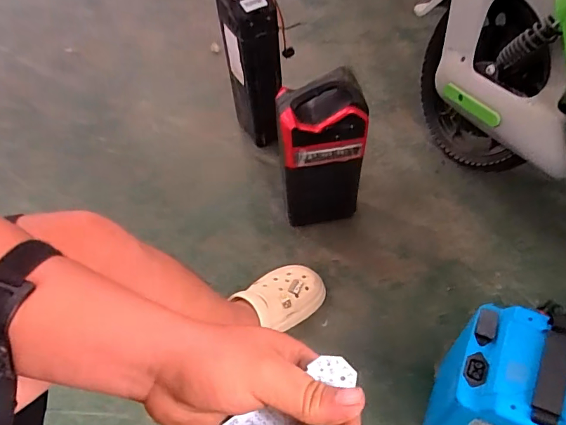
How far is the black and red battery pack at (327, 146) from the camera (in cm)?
85.9
